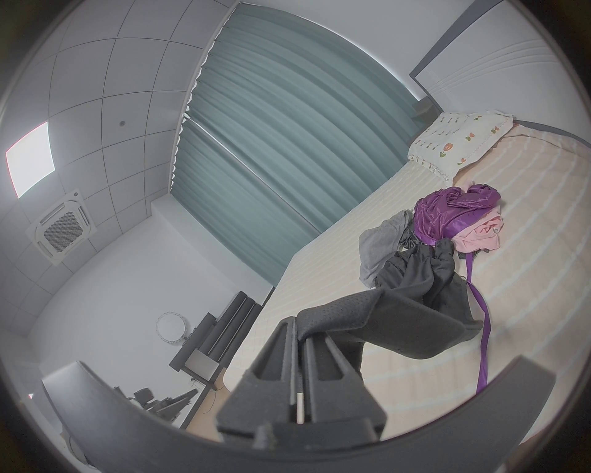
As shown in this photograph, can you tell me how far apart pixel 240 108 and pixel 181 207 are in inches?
87.29

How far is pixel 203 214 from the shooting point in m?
2.612

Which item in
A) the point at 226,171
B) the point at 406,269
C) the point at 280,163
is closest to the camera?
the point at 406,269

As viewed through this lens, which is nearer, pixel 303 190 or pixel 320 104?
pixel 320 104

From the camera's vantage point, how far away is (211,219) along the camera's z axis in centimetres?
260.8

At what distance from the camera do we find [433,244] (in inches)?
15.03

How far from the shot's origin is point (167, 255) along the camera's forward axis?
2.420m

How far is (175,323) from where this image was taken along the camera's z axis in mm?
1985

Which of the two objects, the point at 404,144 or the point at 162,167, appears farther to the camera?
the point at 162,167

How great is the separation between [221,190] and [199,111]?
115.7 centimetres

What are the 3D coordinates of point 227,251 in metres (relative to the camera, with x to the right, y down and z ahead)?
(-1.273, 0.274, 2.850)

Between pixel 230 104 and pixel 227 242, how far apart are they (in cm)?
217.9

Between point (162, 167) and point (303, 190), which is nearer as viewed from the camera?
point (303, 190)

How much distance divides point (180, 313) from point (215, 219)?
1.703 meters

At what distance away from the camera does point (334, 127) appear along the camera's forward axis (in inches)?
50.96

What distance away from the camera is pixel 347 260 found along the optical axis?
805mm

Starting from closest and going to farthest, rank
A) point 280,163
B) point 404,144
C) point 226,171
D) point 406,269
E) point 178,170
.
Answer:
point 406,269, point 404,144, point 280,163, point 226,171, point 178,170

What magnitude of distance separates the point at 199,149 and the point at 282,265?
7.236ft

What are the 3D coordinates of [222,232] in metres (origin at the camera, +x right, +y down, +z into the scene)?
(-1.303, -0.069, 2.693)

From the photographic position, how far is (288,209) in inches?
77.82

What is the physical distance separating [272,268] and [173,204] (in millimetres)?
2296

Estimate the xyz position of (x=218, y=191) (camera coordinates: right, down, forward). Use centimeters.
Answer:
(-114.7, -68.1, 220.4)

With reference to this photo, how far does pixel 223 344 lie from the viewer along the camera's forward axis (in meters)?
1.988
